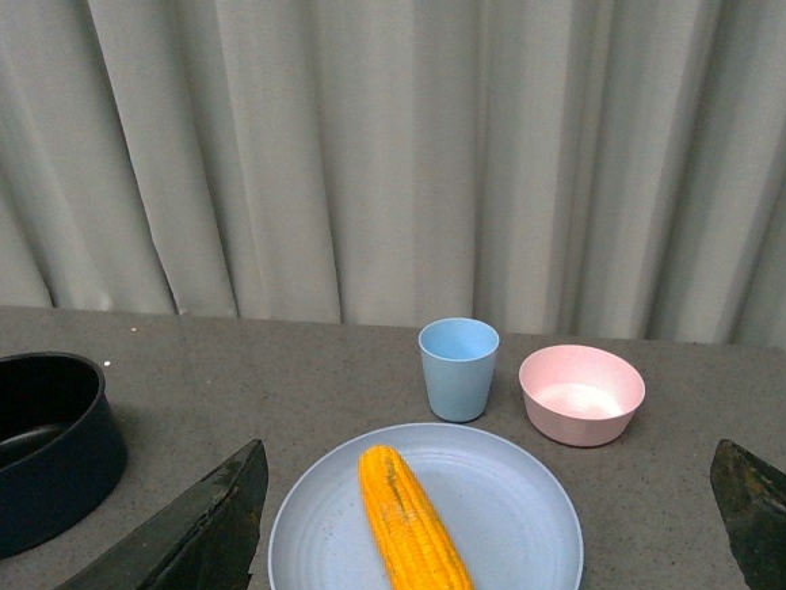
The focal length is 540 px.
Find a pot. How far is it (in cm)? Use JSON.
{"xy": [48, 449], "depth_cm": 39.4}
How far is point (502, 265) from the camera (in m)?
0.663
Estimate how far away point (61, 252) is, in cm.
71.0
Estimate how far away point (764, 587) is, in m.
0.085
